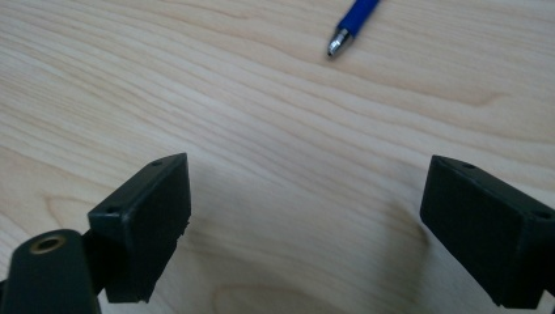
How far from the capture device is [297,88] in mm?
135

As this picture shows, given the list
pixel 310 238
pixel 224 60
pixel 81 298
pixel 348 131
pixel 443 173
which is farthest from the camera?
pixel 224 60

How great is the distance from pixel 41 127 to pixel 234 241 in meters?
0.104

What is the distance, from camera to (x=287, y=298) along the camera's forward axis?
0.303ft

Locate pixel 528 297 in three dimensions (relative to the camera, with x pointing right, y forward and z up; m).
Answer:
(0.055, 0.062, -0.031)

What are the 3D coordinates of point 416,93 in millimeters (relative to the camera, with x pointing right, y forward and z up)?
(65, 132, 29)

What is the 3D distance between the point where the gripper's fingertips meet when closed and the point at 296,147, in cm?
1.3

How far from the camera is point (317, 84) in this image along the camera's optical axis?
0.136 meters

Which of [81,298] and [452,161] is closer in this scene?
[81,298]

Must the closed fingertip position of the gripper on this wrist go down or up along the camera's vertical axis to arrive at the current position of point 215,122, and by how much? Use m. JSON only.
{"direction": "up", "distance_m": 0.022}

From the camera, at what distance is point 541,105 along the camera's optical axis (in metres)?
0.127

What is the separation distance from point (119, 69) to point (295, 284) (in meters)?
0.131

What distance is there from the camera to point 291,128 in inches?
4.87

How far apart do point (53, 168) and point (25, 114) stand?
0.120 ft

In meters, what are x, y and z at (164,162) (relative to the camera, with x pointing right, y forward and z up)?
(-0.033, 0.083, -0.002)

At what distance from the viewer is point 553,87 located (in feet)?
0.433

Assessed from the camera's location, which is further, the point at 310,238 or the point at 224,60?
the point at 224,60

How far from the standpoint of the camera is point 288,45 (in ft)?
0.490

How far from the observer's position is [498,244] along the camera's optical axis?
0.064 m

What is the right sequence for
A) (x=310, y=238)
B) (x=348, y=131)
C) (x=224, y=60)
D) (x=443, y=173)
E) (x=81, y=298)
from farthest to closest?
(x=224, y=60) → (x=348, y=131) → (x=310, y=238) → (x=443, y=173) → (x=81, y=298)

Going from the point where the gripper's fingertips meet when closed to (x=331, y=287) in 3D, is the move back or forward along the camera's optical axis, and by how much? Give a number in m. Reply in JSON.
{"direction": "back", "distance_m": 0.019}

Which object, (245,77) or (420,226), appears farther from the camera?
(245,77)

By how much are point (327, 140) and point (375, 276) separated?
55mm

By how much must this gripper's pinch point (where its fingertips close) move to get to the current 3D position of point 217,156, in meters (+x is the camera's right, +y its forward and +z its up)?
(-0.033, 0.006, 0.007)

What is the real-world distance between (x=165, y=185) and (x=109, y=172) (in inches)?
2.22

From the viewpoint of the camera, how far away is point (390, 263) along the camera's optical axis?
9.6cm

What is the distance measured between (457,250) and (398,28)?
125mm
